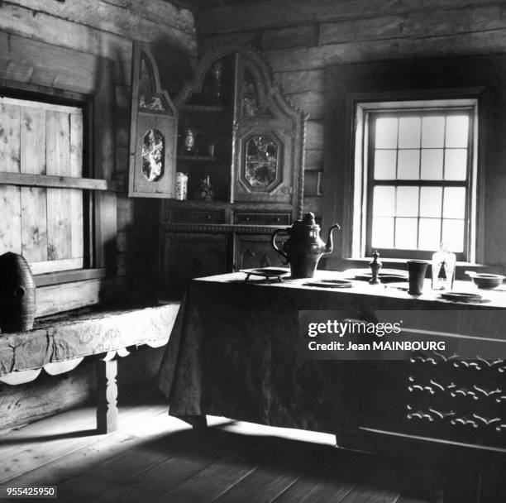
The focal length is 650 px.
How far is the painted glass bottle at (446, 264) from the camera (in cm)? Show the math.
Edge pixels: (446, 244), (445, 288)
Real span ≈ 23.3 cm
Span in the image = √((446 − 445)² + (288 − 244)²) = 44 px
Distance = focal length × real span ÷ span in the image = 650 × 23.3 ÷ 44 = 344.2 cm
